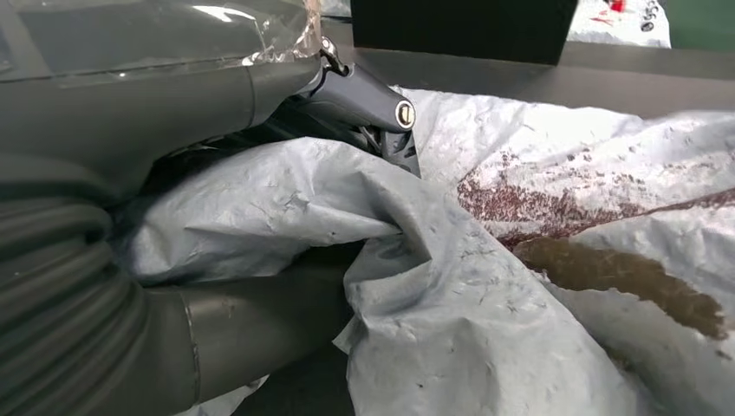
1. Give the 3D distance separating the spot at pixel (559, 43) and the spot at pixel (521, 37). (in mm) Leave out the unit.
21
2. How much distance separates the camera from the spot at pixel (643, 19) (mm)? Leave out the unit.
246
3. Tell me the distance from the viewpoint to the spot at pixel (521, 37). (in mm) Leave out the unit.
217
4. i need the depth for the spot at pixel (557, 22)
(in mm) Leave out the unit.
204
